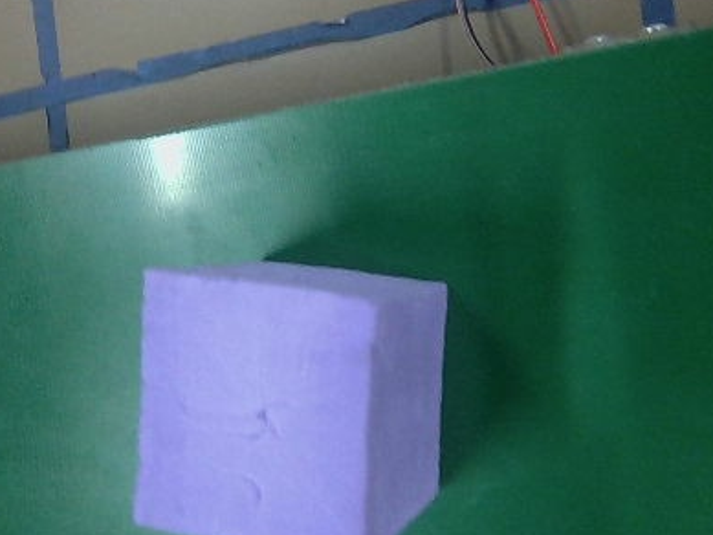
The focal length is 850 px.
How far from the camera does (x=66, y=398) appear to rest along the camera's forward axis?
0.901 ft

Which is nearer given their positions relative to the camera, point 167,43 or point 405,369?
point 405,369

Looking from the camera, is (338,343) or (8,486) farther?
(8,486)

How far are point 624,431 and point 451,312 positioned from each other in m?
0.054

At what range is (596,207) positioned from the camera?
21.7 centimetres

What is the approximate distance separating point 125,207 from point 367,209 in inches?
3.14

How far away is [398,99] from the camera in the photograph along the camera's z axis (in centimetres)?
23.4

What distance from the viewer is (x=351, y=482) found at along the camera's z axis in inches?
6.78

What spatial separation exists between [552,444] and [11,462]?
0.587 ft

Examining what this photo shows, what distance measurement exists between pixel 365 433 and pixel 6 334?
0.163 m

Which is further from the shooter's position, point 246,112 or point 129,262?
point 246,112

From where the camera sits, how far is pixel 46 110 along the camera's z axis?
1.179ft

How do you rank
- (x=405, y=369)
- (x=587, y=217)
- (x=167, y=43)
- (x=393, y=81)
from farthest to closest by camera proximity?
(x=167, y=43), (x=393, y=81), (x=587, y=217), (x=405, y=369)

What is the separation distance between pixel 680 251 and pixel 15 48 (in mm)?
285

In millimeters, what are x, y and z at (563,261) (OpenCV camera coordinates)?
(54, -2, 220)

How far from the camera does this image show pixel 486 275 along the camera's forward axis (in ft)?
0.746

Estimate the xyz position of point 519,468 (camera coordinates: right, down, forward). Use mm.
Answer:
(44, 54, 225)

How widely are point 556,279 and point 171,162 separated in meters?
0.120

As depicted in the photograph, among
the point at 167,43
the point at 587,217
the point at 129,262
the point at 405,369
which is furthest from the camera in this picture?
the point at 167,43

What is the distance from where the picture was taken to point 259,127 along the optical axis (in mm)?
249

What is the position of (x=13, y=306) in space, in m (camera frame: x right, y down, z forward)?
(-0.113, 0.013, 0.281)

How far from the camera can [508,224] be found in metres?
0.225

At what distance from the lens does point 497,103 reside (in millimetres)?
225
